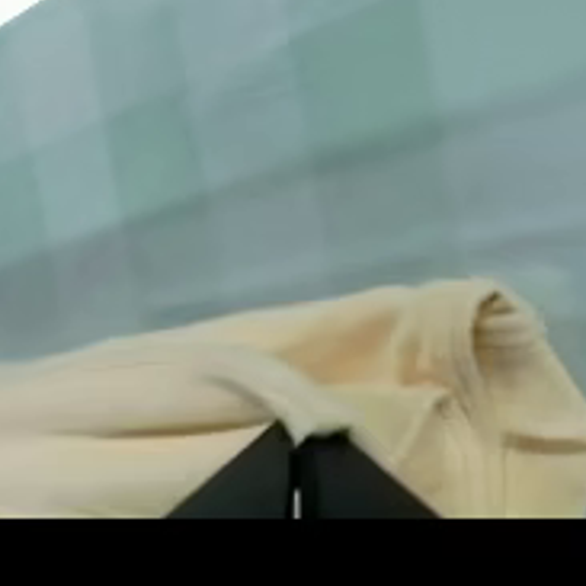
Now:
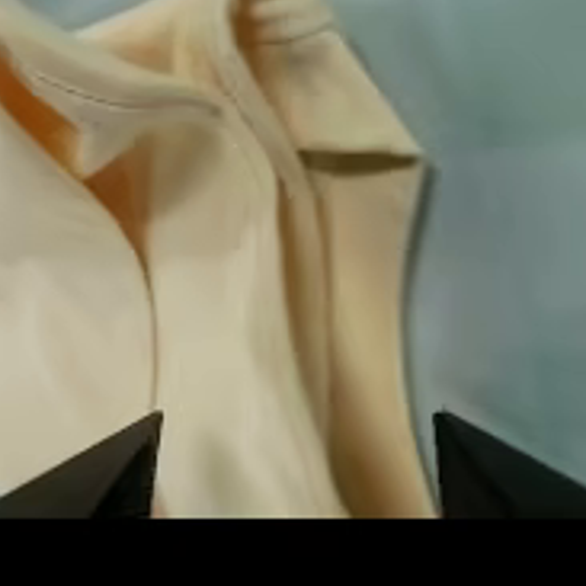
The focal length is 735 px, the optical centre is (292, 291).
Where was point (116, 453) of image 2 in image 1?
on the gripper
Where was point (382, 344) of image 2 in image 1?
out of view
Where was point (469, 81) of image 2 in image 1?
out of view
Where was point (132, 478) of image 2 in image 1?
on the gripper
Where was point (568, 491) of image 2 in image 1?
on the gripper
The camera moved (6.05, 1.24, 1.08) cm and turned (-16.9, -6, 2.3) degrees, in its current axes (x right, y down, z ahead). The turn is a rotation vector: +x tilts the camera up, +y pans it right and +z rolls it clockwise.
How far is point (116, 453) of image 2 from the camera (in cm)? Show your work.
Match in image 1: it moves with the camera, so can't triangulate
Depth by eye ≈ 16.4 cm
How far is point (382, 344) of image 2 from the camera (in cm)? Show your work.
Match in image 1: out of view, so can't triangulate
Depth by eye ≈ 17.5 cm
